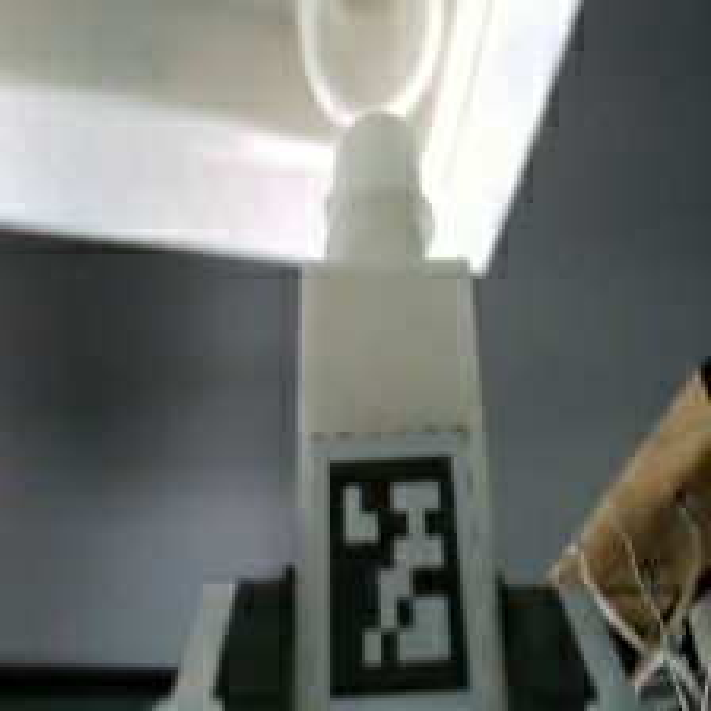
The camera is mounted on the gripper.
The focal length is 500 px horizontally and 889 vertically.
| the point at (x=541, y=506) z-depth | 12.4 in |
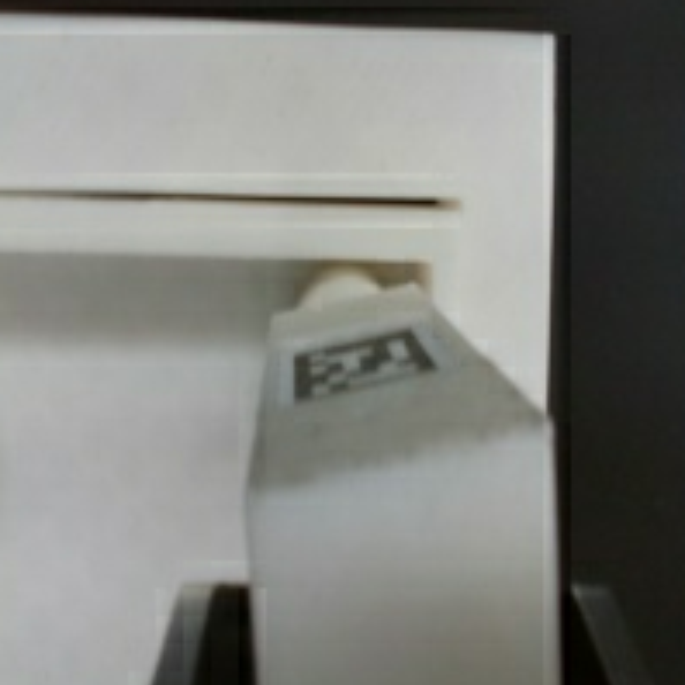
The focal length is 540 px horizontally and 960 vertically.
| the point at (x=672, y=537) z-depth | 6.2 in |
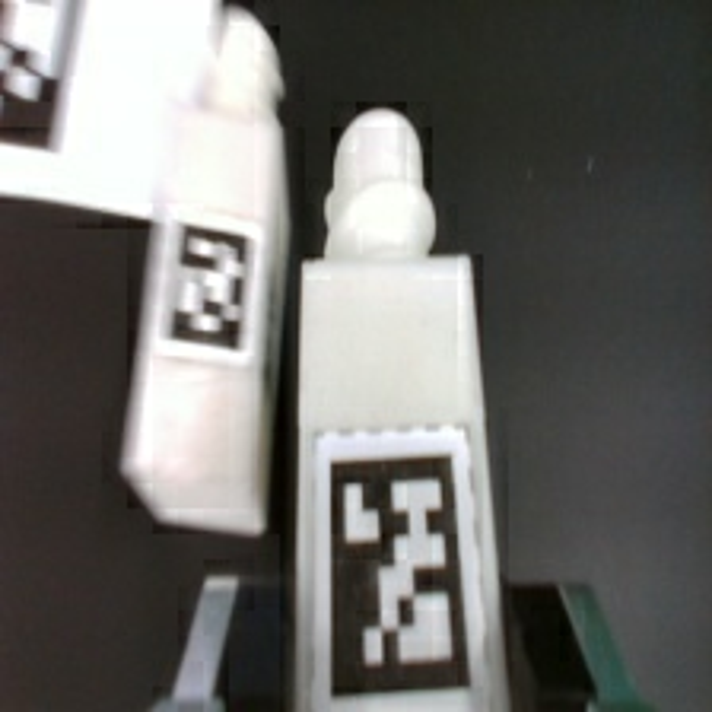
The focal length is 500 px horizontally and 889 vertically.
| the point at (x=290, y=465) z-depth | 6.2 in |
